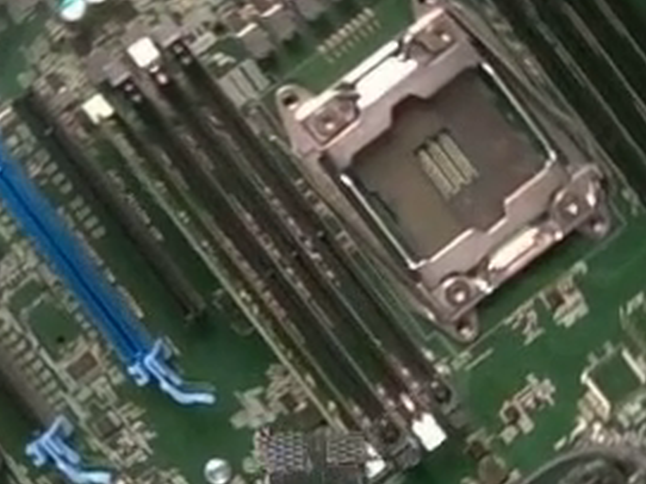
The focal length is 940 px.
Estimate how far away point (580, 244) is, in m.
0.313
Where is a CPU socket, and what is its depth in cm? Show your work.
Location: (456, 163)
Endpoints: (371, 58), (533, 261)
Apparent size = √((533 - 371)² + (261 - 58)²) = 260 px
Real size ≈ 8.5 cm
Depth = focal length · real size / apparent size = 940 · 8.5 / 260 = 30.7 cm
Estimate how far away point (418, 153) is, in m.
0.310
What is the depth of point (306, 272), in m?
0.305
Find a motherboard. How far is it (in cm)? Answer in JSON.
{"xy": [303, 120], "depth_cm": 30.6}
